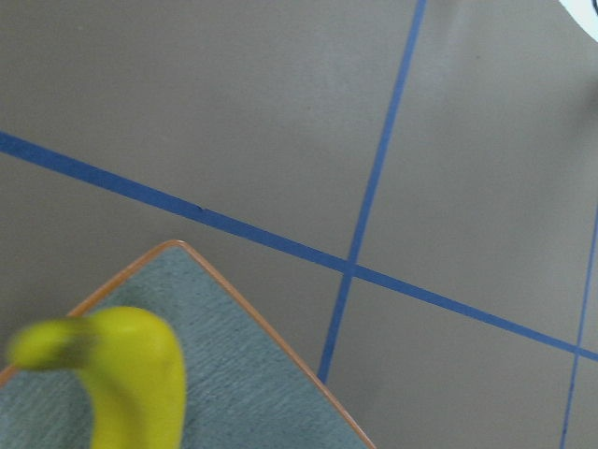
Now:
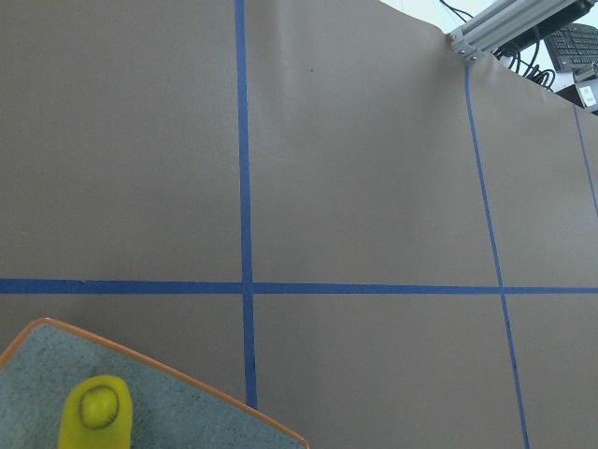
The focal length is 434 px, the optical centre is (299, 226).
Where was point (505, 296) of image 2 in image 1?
[579, 357]
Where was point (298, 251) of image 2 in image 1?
[407, 246]
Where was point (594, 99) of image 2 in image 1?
out of view
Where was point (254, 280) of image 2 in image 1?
[358, 262]
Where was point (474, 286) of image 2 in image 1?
[554, 339]
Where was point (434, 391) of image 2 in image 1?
[485, 433]
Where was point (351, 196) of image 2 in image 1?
[473, 206]
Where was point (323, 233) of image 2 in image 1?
[436, 235]
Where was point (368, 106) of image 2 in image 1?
[518, 114]
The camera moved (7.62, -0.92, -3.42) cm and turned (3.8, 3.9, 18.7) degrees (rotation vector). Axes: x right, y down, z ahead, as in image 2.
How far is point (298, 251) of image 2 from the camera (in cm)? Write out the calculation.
In image 1: (407, 246)
Lens distortion: small
With the camera's turn undone = (407, 246) rotated by (-3.8, -3.9, -18.7) degrees = (382, 243)
Disparity in x = 382 − 298 = 84 px
Pixels from centre = 382 − 299 = 83 px
Depth = (focal length × move right − pixels from centre × move ahead) ÷ disparity = (434 × 7.62 − 83 × (-3.42)) ÷ 84 = (3307.08 − (-283.86)) ÷ 84 = 3590.94 ÷ 84 = 42.7 cm
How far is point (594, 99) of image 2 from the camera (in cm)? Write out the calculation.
In image 1: out of view, so can't triangulate
Estimated depth ≈ 111.6 cm
